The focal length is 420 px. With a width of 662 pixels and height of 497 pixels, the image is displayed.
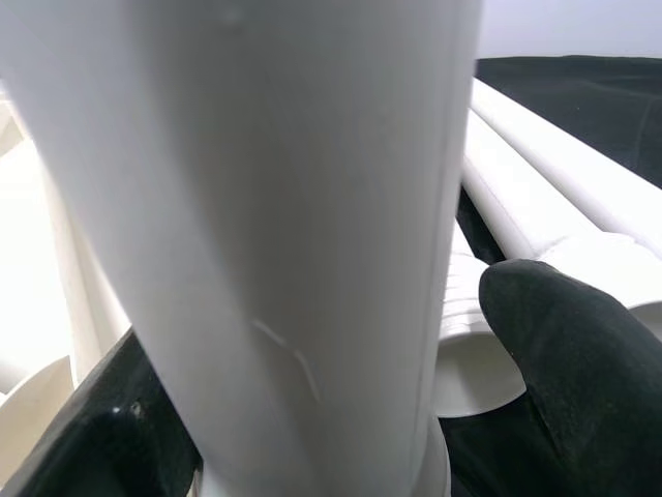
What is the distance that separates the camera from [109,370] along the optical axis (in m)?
0.06

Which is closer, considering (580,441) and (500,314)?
(580,441)

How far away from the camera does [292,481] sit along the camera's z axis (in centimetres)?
6.3

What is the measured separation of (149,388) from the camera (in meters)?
0.06

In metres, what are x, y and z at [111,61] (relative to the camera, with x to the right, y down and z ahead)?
(-0.029, -0.023, 0.054)

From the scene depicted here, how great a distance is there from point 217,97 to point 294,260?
0.072ft

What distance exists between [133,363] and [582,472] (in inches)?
2.77

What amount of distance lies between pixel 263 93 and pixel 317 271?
2.4 centimetres

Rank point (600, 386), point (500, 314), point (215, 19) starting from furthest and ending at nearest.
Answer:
point (500, 314)
point (600, 386)
point (215, 19)

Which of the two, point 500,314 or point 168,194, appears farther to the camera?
point 500,314

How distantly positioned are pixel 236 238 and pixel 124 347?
3.2 centimetres

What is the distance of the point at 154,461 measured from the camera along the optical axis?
0.06 metres

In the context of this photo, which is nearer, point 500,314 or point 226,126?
point 226,126

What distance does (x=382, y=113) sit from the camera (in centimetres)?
4.7

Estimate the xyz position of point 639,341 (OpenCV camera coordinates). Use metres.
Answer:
(0.046, 0.015, 0.062)

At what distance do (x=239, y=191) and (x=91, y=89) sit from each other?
0.105 feet

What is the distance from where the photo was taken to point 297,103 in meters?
0.04

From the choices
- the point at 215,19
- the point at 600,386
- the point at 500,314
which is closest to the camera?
the point at 215,19

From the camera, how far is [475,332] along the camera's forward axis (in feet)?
0.37

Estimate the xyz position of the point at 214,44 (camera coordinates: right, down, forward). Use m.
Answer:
(-0.010, -0.017, 0.037)

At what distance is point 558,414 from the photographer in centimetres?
6.7

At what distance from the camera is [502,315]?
9.0 cm
